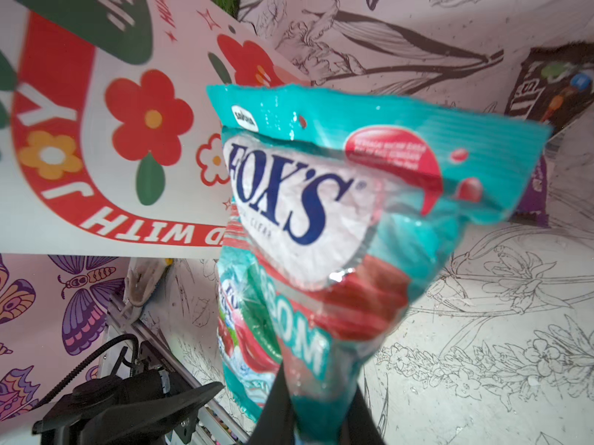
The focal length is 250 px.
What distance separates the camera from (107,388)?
389 mm

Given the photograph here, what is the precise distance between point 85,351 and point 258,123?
80.7 cm

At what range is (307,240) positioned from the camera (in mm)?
66

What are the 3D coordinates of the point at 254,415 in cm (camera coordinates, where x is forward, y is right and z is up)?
(10.8, -1.7, -7.5)

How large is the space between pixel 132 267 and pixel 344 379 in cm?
65.3

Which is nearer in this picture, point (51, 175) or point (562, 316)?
point (51, 175)

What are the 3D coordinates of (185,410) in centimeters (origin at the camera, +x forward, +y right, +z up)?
(21.0, -8.9, -14.1)

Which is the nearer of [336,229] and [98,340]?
[336,229]

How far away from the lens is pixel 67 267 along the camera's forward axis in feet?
1.93

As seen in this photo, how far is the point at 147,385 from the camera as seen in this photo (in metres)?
0.44

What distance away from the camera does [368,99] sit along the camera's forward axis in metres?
0.06

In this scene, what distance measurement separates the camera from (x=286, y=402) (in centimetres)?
6.9

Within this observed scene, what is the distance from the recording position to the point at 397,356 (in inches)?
8.84

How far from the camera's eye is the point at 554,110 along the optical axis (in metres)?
0.15

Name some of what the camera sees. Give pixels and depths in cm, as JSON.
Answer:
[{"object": "packet", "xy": [333, 216], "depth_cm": 6.3}, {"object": "brown wrapper", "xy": [565, 76], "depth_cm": 14.1}]

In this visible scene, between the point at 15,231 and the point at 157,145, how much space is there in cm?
7.1

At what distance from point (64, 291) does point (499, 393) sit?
0.78 m
